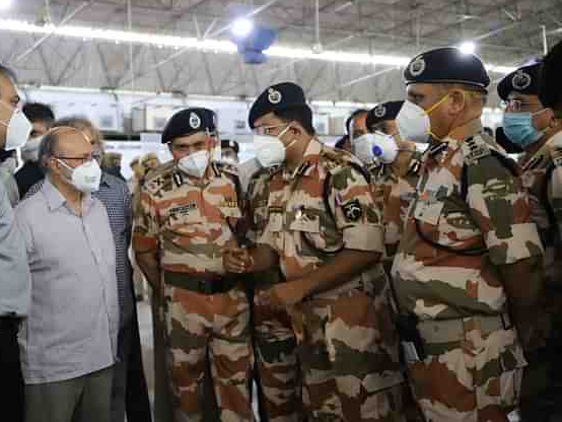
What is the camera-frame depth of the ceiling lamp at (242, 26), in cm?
746.1
